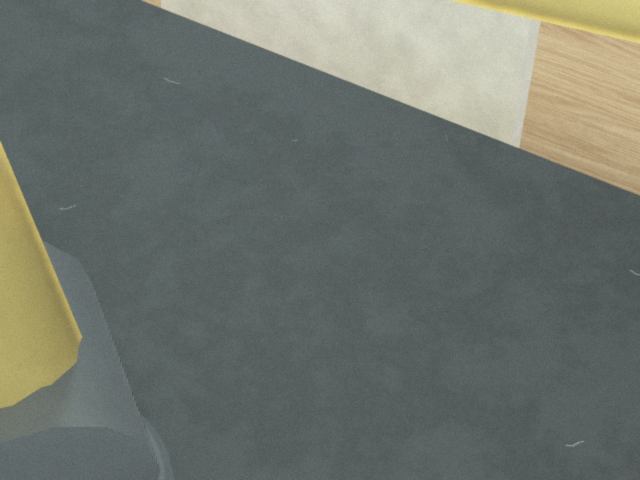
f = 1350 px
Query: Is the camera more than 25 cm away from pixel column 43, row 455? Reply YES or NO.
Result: YES
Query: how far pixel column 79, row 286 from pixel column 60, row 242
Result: around 19.7 cm
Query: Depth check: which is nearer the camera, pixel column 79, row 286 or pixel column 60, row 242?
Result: pixel column 79, row 286
